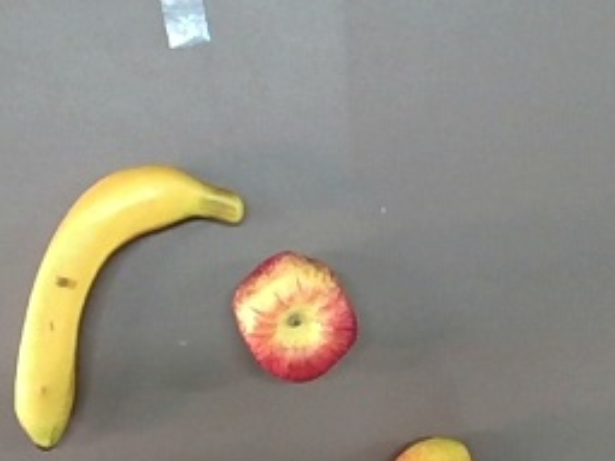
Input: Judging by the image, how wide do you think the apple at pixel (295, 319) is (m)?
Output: 0.061
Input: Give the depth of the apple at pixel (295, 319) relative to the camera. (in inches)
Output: 20.2
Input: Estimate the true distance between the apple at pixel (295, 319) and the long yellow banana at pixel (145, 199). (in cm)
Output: 10.9
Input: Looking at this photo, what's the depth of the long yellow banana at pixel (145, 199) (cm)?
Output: 52.8
